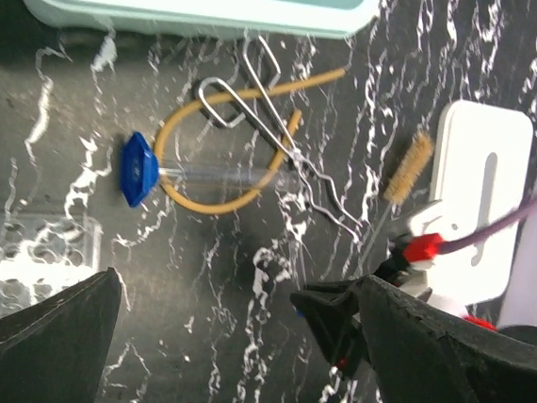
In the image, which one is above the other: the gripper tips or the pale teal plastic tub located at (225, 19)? The pale teal plastic tub located at (225, 19).
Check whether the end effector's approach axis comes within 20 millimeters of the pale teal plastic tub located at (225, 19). No.
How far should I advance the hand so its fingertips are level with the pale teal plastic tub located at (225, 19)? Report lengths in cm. Approximately 12.9 centimeters.
